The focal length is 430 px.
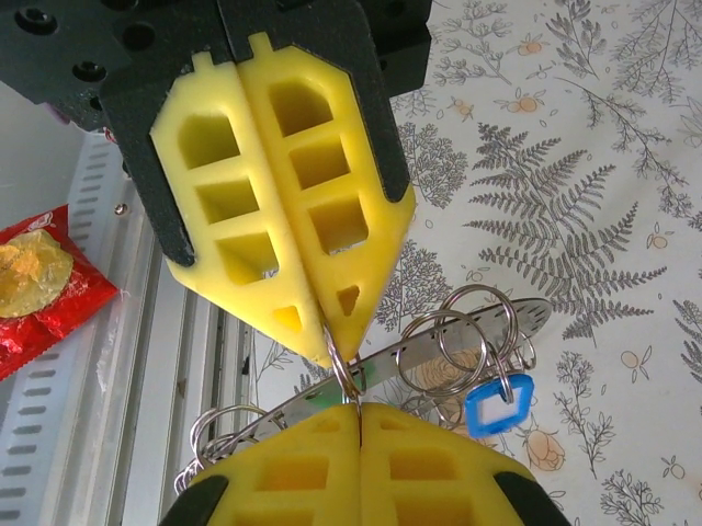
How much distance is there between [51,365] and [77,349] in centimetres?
1.9

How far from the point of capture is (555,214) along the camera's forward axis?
0.26 m

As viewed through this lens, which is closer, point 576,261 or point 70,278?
point 576,261

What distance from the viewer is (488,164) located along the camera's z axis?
0.28 metres

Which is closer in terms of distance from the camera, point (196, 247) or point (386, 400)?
point (196, 247)

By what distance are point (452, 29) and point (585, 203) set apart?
18.5cm

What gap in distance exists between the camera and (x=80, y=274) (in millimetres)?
270

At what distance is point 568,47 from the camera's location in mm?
315

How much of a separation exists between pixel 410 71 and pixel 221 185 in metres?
0.07

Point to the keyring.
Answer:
[433,349]

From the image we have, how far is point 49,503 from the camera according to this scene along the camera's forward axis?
232 mm

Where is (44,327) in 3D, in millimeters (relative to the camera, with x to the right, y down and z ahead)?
(-190, 39, 259)

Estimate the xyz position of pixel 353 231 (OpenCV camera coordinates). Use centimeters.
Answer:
(0.0, -0.7, 9.6)

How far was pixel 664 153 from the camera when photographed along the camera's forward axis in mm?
265

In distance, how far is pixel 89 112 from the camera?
104 mm

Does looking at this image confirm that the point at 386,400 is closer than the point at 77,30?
No

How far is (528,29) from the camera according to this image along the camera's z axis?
0.33m

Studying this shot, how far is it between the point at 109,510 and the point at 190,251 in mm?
219
